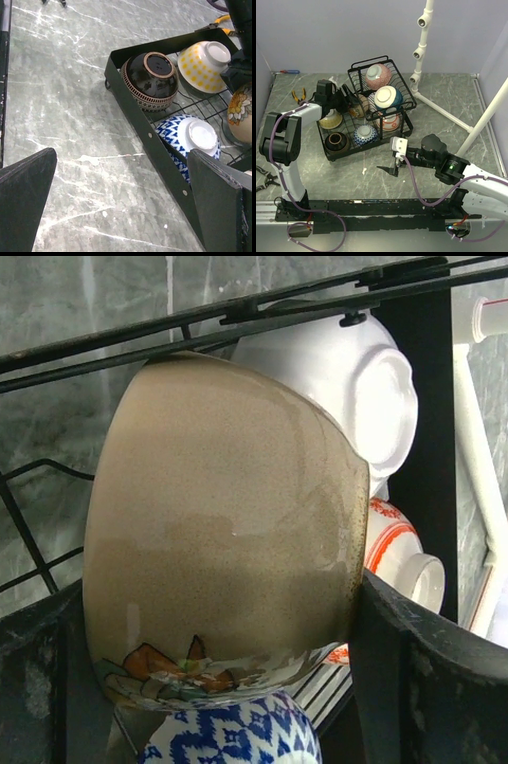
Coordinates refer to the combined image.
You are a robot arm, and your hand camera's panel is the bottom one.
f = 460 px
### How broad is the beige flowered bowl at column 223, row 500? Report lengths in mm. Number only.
65

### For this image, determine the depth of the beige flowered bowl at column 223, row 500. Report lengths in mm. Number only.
98

